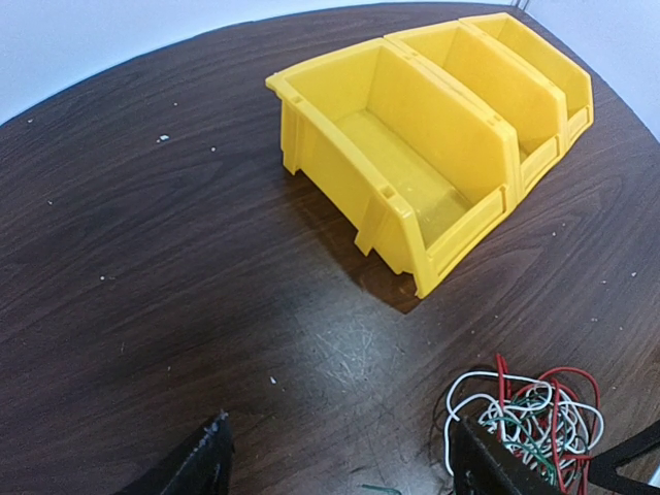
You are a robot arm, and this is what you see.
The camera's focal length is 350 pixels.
Along where the gripper points, the separation between its tips and the end yellow plastic bin seen at [414, 159] is 24.6 cm.
The left/right gap between the gripper fingers and the end yellow plastic bin seen at [414, 159] measures 6.4 cm to the right.
